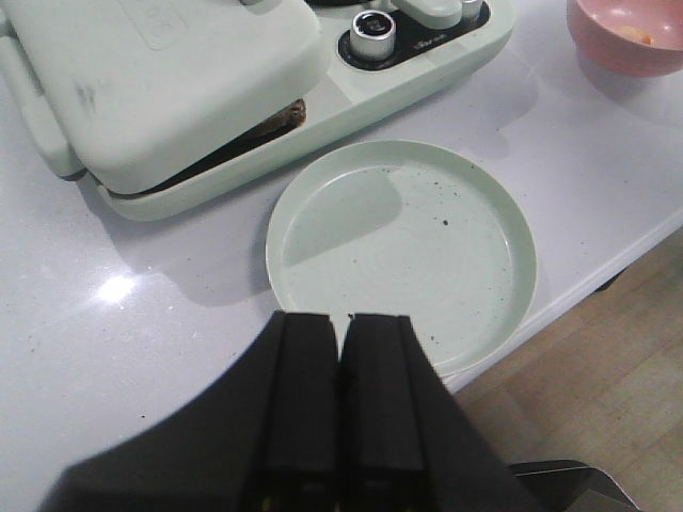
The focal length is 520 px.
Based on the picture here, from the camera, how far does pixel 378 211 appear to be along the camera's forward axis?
0.390 meters

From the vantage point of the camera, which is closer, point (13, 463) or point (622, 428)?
point (13, 463)

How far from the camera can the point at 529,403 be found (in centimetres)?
104.8

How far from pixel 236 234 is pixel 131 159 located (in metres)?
0.105

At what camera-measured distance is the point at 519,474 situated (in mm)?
943

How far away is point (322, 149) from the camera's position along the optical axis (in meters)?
0.415

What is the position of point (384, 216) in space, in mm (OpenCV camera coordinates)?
(31, -12, 388)

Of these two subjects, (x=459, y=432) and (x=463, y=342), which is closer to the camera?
(x=459, y=432)

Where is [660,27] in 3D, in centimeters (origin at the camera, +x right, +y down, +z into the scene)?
(29.2, -18.8, 48.4)

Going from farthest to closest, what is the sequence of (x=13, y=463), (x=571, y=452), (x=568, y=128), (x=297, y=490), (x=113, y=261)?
(x=571, y=452), (x=568, y=128), (x=113, y=261), (x=13, y=463), (x=297, y=490)

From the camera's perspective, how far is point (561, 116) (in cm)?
44.9

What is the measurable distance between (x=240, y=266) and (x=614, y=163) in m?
0.307

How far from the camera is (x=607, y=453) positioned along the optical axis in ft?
3.293

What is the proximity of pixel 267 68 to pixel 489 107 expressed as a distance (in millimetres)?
225

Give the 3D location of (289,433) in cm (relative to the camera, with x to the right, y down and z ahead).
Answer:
(-0.8, 3.0, 7.7)

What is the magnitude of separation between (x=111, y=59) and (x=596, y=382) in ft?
3.536

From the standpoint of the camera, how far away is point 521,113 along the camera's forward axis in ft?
1.476

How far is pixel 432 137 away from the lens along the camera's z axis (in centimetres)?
43.4

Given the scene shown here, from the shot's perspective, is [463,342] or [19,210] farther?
[19,210]

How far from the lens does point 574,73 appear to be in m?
0.476

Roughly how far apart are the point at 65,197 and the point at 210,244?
0.118 meters

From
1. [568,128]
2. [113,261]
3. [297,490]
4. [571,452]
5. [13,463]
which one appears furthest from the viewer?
[571,452]

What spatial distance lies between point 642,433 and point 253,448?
1.179m
